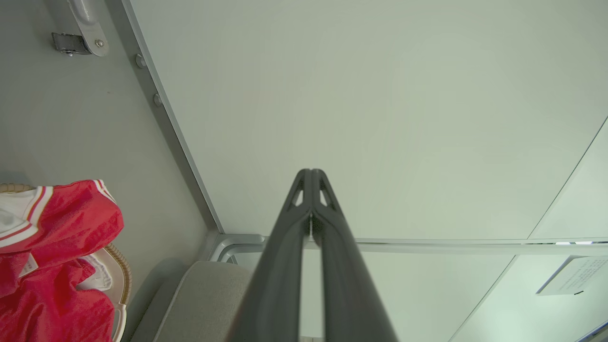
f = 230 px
The depth of the clothing at (52, 256) is 292 millimetres.
The depth of pixel (494, 270) is 907 millimetres.
When pixel (536, 318) and pixel (516, 92) are compared by distance to the camera, the closer is pixel (516, 92).
